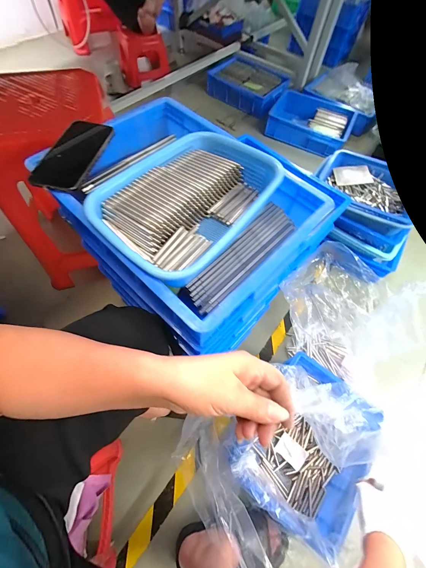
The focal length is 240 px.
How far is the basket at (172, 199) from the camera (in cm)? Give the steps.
Opposite edges: (123, 255), (239, 141)
Real size ≈ 26.8 cm
Size in the image = √((239 - 123)² + (255 - 141)²) = 163 px
Distance from the camera = focal length × real size / size in the image = 240 × 26.8 / 163 = 39.5 cm
